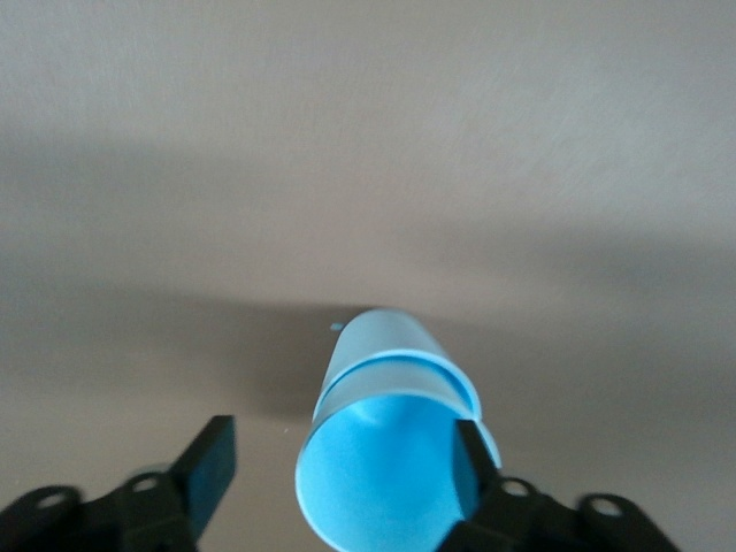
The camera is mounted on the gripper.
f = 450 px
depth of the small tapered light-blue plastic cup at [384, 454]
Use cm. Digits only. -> 22.1
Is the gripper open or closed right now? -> Open
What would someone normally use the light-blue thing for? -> Holding drinks
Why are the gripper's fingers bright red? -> They aren't red; they're black
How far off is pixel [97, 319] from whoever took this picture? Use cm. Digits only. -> 26.5
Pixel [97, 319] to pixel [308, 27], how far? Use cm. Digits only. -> 20.6
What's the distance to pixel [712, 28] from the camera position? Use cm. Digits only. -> 23.8
